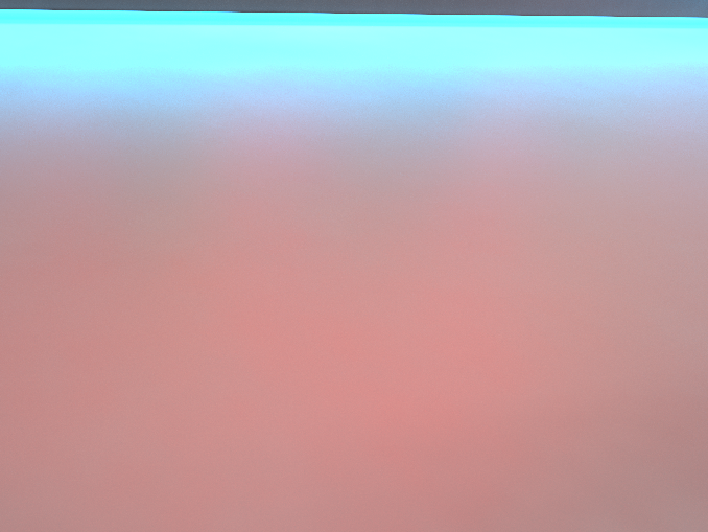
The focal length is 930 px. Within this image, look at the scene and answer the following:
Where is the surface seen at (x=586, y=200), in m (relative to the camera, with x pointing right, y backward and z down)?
(0.33, -1.35, -0.09)

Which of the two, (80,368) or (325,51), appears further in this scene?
(325,51)

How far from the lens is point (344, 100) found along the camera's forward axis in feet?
5.76

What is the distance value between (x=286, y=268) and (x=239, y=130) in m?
0.54

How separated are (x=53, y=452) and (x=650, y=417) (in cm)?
51

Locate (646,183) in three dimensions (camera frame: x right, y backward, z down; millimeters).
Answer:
(447, -1443, -125)

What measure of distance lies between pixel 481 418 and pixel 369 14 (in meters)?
2.02

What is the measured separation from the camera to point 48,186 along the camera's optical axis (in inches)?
48.5

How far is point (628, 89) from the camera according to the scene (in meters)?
2.02

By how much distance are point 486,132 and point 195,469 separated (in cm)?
107

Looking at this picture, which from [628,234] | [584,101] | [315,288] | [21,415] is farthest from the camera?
[584,101]

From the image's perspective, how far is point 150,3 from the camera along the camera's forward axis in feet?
8.00

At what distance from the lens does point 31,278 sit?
0.98 meters

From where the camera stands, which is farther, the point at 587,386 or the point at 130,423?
the point at 587,386

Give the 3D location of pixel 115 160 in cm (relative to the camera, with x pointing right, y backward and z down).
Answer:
(-35, -135, -15)

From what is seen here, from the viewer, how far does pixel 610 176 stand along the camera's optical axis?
4.80 ft

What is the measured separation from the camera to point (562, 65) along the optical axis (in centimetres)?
220

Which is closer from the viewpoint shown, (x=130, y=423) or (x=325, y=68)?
(x=130, y=423)

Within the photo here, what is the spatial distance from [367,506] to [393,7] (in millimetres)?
2186

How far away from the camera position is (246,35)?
2.25m

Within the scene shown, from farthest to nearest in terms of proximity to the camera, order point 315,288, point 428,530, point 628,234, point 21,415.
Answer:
point 628,234 → point 315,288 → point 21,415 → point 428,530

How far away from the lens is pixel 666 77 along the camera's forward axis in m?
2.16

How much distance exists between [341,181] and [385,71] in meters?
0.73
